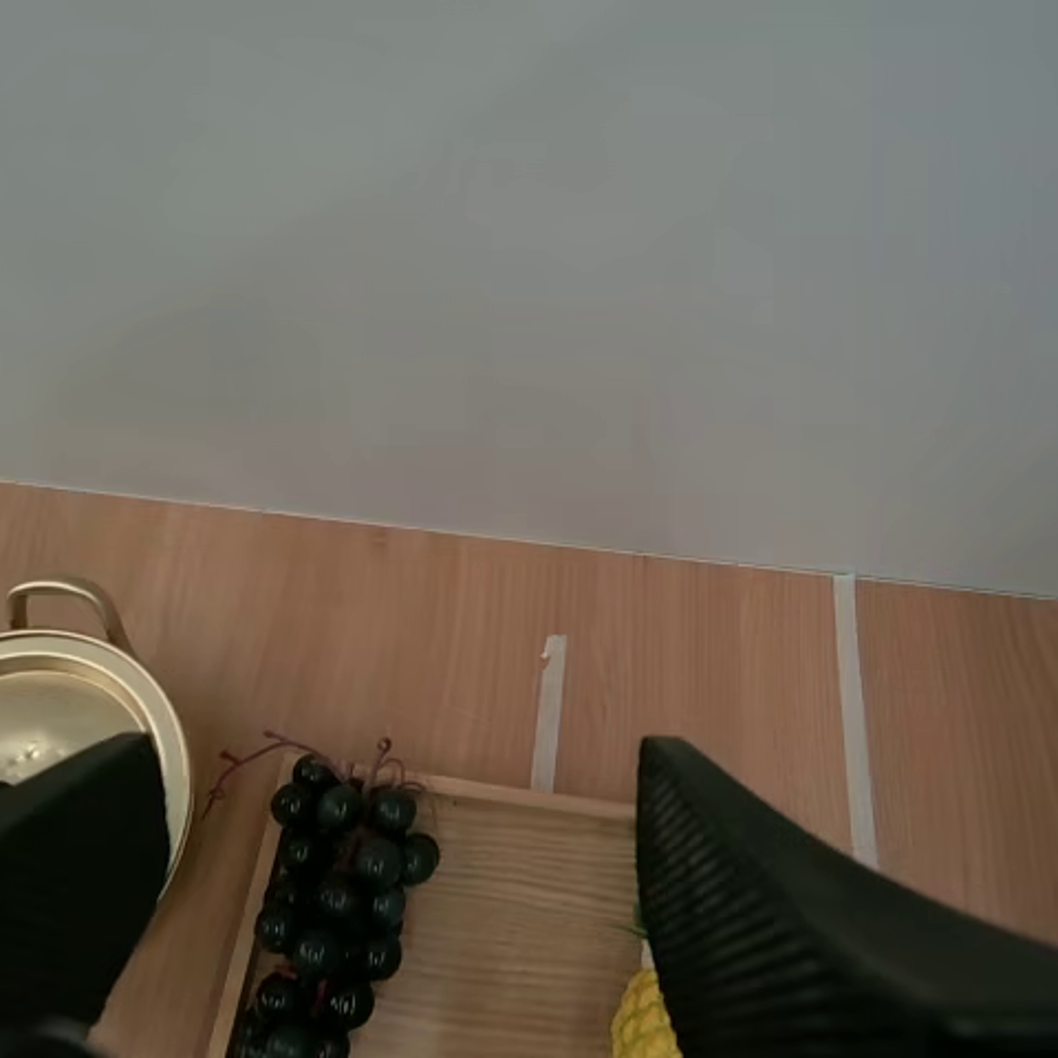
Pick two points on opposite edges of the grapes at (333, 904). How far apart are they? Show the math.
True size ≈ 6.4 cm
Edge pixels: (265, 892), (403, 917)
Apparent size = √((403 − 265)² + (917 − 892)²) = 140 px
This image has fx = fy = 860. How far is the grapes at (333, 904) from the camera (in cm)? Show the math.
Distance from the camera = focal length × true size ÷ apparent size = 860 × 6.4 ÷ 140 = 39.3 cm
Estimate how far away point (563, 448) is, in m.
0.426
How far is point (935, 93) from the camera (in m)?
0.237
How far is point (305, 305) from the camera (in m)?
0.357
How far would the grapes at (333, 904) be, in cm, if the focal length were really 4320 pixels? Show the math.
Distance from the camera = focal length × true size ÷ apparent size = 4320 × 6.4 ÷ 140 = 197.5 cm
